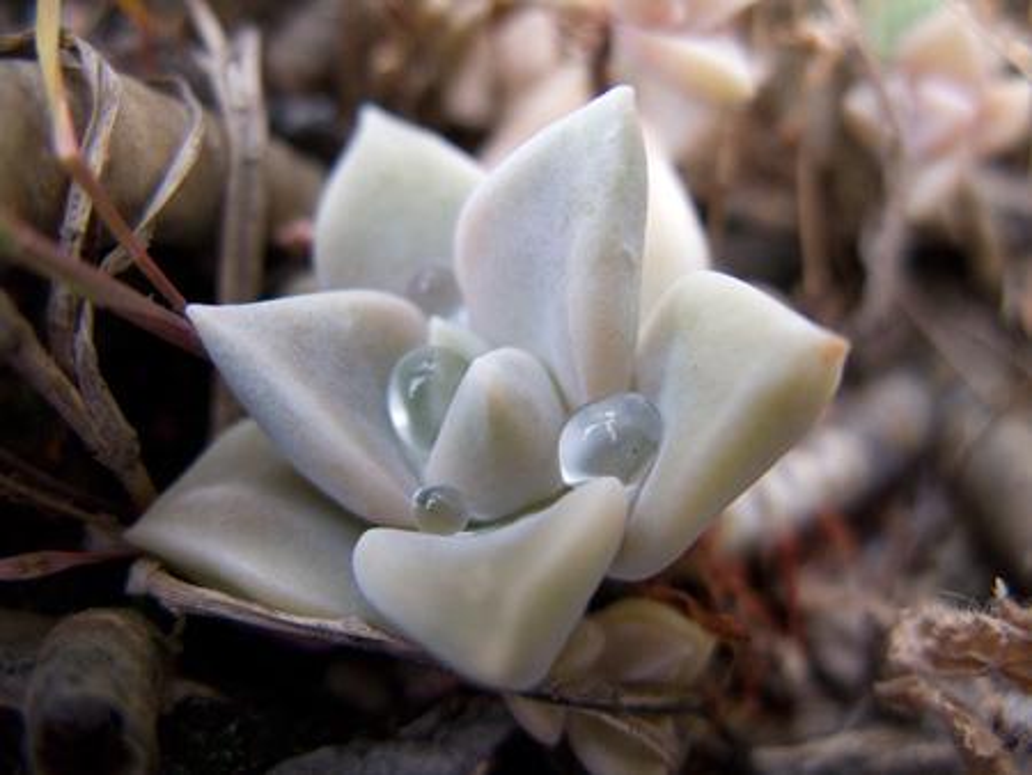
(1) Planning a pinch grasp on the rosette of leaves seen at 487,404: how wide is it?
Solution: 0.042 m
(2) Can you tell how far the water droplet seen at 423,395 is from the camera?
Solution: 0.118 m
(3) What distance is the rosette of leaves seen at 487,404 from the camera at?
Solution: 0.112 m
